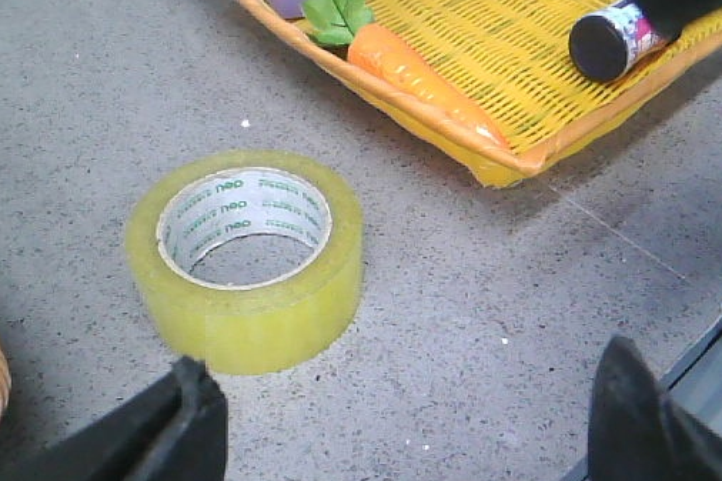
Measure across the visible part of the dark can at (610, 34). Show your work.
Actual size ≈ 4.4 cm
Edge pixels: (593, 11), (633, 65)
Size in the image = √((633 − 593)² + (65 − 11)²) = 67 px
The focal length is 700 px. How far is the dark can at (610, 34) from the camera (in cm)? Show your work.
Depth = focal length × actual size ÷ size in the image = 700 × 4.4 ÷ 67 = 46.0 cm
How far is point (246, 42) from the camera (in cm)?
52.2
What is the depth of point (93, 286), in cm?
36.9
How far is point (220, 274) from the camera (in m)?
0.380
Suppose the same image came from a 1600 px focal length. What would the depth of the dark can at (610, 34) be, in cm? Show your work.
Depth = focal length × actual size ÷ size in the image = 1600 × 4.4 ÷ 67 = 105.1 cm
